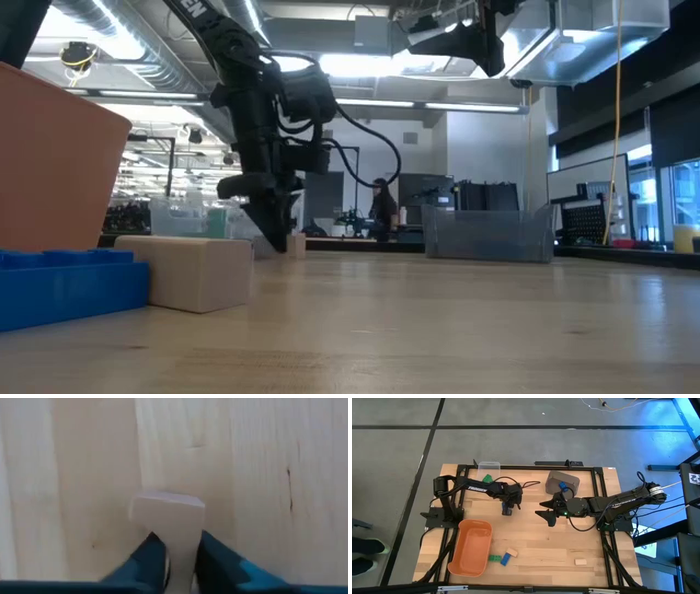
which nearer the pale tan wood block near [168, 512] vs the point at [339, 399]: the pale tan wood block near [168, 512]
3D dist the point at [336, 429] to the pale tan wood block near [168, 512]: 0.095 m
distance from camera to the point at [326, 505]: 0.118 m
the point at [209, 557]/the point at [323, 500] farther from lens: the point at [323, 500]
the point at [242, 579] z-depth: 0.061 m
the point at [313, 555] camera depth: 0.119 m
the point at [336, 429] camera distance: 0.116 m
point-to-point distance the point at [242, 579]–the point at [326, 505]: 0.084 m
